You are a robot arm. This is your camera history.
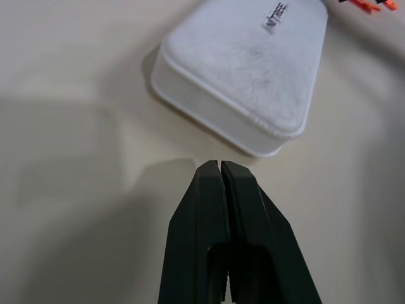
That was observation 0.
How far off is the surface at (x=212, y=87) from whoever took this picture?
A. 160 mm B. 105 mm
B.
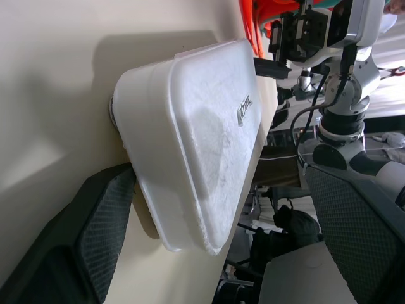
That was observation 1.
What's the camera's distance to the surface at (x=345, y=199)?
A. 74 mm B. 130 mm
A.
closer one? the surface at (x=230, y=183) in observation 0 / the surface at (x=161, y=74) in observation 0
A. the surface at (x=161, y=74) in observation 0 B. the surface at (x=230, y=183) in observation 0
B.
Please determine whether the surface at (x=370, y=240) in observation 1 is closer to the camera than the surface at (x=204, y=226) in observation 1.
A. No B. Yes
B.
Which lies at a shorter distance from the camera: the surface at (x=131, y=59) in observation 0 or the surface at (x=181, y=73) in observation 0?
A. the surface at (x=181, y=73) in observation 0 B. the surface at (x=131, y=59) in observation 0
A.
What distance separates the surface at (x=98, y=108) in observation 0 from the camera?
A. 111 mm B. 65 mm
A.
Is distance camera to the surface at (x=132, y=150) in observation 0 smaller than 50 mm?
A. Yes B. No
B.
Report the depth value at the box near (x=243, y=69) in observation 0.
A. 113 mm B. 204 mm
A.
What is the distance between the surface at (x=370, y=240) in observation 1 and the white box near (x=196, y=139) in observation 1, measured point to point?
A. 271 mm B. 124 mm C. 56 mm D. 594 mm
C.
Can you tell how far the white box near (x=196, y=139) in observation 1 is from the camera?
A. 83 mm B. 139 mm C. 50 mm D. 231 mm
A.
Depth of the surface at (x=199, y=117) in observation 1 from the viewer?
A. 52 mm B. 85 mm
B.
